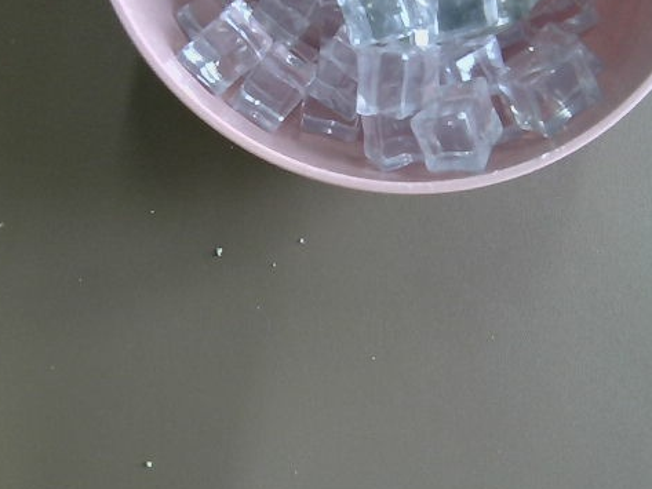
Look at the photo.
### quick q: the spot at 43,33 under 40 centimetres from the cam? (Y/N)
Y

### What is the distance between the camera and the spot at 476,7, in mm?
~216 millimetres

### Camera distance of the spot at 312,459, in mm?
~294 millimetres

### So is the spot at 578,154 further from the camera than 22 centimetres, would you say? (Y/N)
Y

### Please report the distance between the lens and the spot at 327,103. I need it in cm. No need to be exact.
~24 centimetres

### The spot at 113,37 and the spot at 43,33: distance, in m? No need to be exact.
~0.03 metres

